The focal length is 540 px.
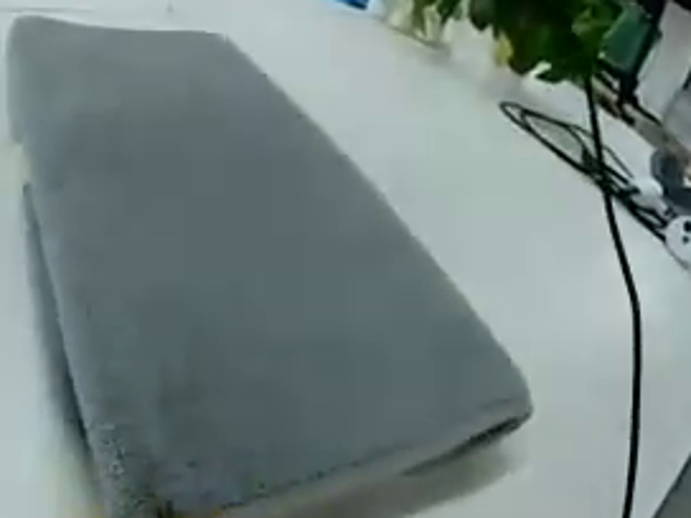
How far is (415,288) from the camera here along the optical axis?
22.1 cm

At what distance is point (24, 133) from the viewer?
0.732 ft

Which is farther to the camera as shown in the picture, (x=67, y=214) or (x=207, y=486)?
(x=67, y=214)

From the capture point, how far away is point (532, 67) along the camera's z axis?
2.458 feet

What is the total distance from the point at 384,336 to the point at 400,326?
1.1cm

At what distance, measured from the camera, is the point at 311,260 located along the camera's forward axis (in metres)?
0.21

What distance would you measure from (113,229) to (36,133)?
84mm

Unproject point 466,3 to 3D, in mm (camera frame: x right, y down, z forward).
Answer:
(213, -387, 765)

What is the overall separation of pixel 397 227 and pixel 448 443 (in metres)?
0.12

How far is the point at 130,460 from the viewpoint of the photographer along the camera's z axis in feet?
0.39

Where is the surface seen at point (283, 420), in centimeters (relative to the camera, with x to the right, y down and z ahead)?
(-1.6, 4.5, 14.5)

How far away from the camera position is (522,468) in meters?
0.22

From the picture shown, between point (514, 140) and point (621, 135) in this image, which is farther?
point (621, 135)

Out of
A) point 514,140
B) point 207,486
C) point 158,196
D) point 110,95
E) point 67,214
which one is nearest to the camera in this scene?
point 207,486

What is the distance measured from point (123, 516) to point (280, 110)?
10.07 inches

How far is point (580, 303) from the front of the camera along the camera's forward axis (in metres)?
0.37

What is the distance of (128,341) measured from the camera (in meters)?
0.14

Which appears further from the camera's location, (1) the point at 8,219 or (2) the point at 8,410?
(1) the point at 8,219

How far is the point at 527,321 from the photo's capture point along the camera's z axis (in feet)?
1.02

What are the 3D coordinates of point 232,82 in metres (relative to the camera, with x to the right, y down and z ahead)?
(-0.067, -0.113, 0.327)

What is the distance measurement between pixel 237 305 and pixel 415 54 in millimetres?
737

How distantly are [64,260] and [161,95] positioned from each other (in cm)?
15.2

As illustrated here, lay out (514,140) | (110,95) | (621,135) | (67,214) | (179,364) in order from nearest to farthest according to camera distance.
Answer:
(179,364) < (67,214) < (110,95) < (514,140) < (621,135)
